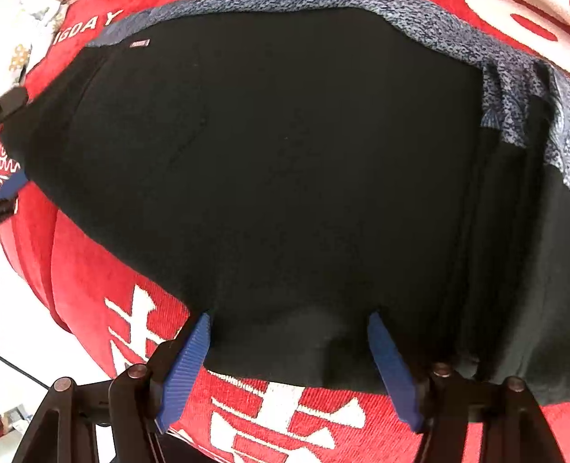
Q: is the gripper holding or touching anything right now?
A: The blue-padded fingers are open at the edge of the black cloth and may be touching it, but no clear grasp is visible.
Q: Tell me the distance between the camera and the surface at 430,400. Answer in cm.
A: About 6 centimeters
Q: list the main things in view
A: black garment with grey speckled trim, red patterned fabric, gripper fingers
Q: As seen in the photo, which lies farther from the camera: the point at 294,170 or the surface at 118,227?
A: The surface at 118,227
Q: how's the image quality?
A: bright, a bit soft, dark fabric lacks detail
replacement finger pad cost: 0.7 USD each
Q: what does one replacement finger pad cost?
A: One replacement finger pad costs 0.7 USD.
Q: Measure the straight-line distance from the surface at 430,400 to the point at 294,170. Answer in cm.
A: About 10 centimeters
